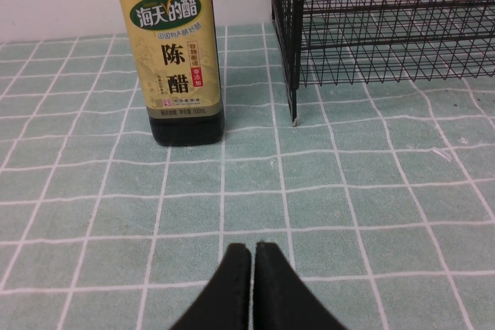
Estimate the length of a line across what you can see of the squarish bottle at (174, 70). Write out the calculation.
True size ≈ 6.2 cm
Opposite edges: (138, 74), (218, 66)
Size in the image = sqrt((218 - 138)^2 + (74 - 66)^2) = 80 px
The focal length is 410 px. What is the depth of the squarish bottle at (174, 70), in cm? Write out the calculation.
Distance from the camera = focal length * true size / size in the image = 410 * 6.2 / 80 = 31.8 cm
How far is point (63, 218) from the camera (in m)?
0.308
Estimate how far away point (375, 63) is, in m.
0.469
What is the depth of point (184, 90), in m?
0.330
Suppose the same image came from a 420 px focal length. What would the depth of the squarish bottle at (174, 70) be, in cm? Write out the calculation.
Distance from the camera = focal length * true size / size in the image = 420 * 6.2 / 80 = 32.5 cm
